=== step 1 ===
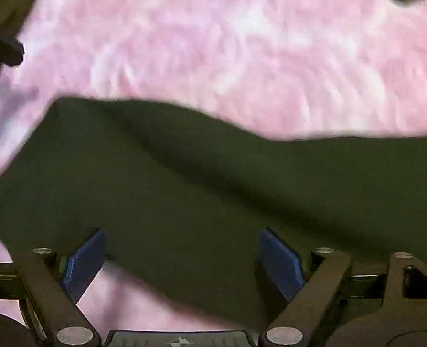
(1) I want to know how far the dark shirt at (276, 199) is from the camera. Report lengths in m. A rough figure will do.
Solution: ~0.16m
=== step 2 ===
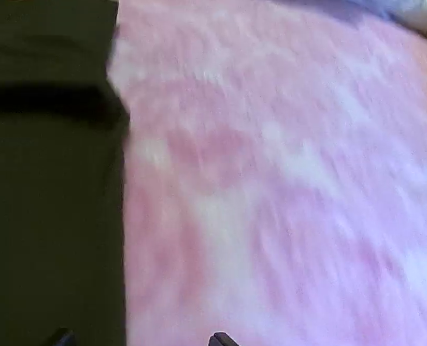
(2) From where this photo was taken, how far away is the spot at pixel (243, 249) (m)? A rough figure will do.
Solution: ~0.22m
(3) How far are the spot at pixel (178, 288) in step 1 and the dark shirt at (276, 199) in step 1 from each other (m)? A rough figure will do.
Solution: ~0.06m
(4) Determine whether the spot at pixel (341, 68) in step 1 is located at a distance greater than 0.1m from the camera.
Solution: Yes
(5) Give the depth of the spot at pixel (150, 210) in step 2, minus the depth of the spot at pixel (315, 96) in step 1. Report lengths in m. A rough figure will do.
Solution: 0.03m
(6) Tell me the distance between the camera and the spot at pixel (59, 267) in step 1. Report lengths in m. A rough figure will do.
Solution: ~0.09m
